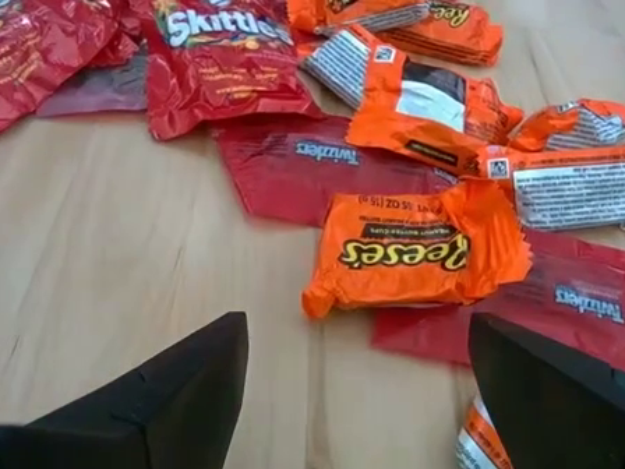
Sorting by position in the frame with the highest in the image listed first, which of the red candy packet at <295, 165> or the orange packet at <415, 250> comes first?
The red candy packet.
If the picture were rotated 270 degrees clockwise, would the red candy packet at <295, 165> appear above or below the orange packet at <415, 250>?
Below.
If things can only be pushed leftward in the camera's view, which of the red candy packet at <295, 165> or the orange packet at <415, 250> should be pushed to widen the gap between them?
The red candy packet.
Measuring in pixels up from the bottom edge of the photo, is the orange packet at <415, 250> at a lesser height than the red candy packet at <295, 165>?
Yes.
